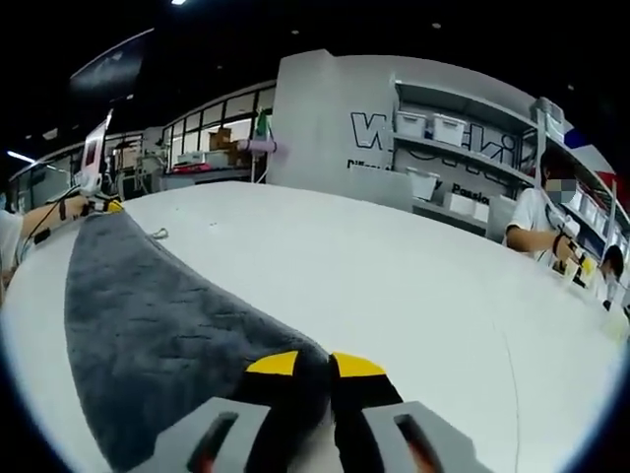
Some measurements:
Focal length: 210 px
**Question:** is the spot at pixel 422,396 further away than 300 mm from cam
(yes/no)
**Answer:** no

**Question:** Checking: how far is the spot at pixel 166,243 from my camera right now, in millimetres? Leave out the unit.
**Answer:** 289

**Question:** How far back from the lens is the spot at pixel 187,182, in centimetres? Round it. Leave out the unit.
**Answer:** 200

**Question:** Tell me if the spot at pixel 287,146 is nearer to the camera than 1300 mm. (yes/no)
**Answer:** no

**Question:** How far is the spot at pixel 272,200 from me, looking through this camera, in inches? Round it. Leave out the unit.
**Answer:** 25

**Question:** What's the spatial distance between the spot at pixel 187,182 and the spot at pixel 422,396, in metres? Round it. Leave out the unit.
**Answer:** 2.65

